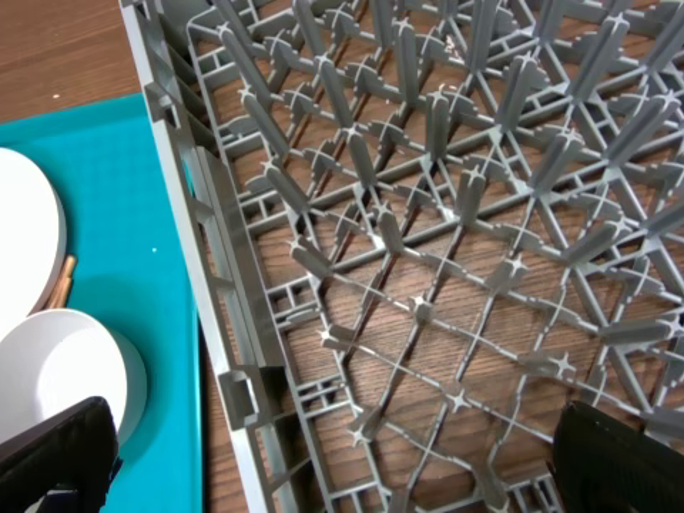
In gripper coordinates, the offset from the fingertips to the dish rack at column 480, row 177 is 81 millimetres to the right, 4 millimetres up and 177 millimetres forward.
